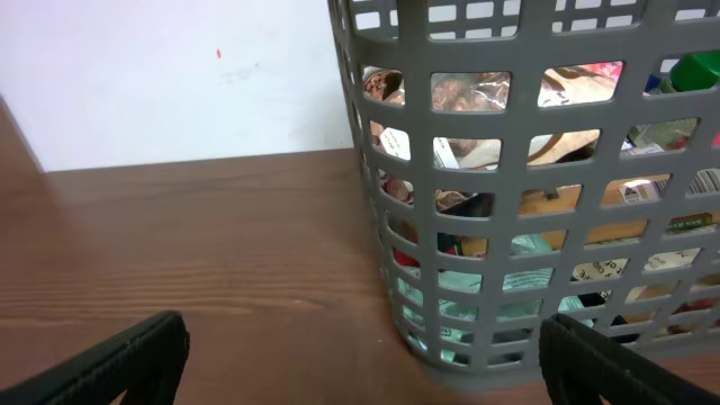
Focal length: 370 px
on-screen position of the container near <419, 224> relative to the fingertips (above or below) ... above
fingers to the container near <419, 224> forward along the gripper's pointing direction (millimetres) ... 68
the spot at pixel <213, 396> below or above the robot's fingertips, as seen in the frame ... below
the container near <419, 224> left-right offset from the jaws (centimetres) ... right by 2.5
